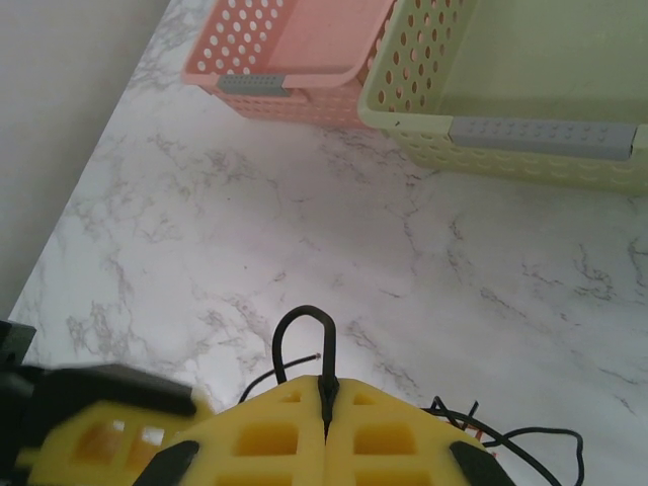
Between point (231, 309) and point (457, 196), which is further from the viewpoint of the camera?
point (231, 309)

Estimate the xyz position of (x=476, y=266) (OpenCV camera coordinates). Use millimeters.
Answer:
(100, 14, 262)

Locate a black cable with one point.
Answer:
(305, 311)

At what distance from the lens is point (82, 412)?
9.8 centimetres

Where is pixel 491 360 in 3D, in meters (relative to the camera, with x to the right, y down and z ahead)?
(0.101, 0.069, 0.240)

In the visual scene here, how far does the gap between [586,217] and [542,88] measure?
0.099 meters

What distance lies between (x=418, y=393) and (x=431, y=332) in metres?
0.040

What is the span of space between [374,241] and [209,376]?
190 mm

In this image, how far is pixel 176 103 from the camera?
537 mm

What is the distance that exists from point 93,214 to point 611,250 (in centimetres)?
59.5

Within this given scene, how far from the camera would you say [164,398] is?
0.109 metres

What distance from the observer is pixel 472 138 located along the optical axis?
204 millimetres

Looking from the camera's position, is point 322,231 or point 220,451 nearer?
point 220,451

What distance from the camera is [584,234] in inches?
9.24

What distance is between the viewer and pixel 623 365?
20.7cm

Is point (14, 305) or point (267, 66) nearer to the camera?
point (267, 66)

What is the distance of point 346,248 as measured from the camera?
0.320 meters

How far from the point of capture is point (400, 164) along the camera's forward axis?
0.318 meters
